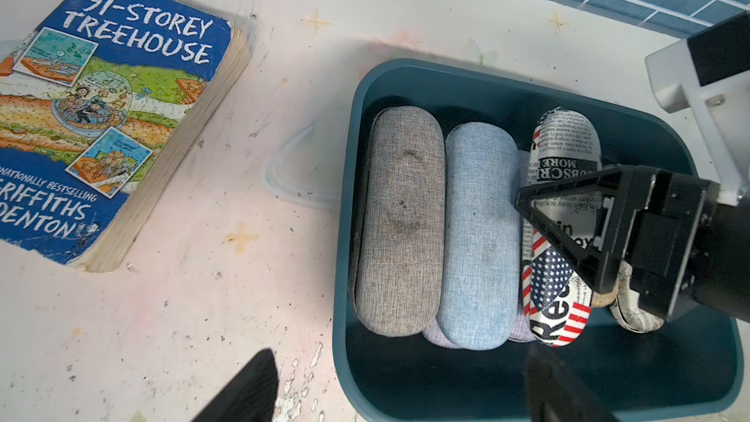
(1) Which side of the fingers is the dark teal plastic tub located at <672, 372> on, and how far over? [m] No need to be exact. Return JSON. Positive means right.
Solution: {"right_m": 0.25}
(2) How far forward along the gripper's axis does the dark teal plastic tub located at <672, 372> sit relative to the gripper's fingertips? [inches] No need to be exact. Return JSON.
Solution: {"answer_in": 5}
